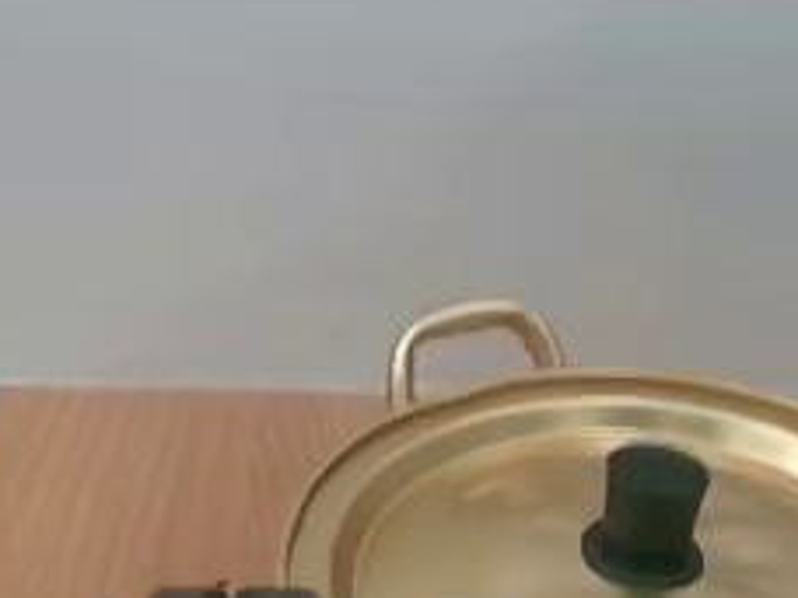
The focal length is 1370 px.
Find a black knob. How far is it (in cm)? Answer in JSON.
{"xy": [642, 547], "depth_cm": 30.1}
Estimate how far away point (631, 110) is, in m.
0.473
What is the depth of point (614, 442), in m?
0.370
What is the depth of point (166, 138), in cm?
47.7
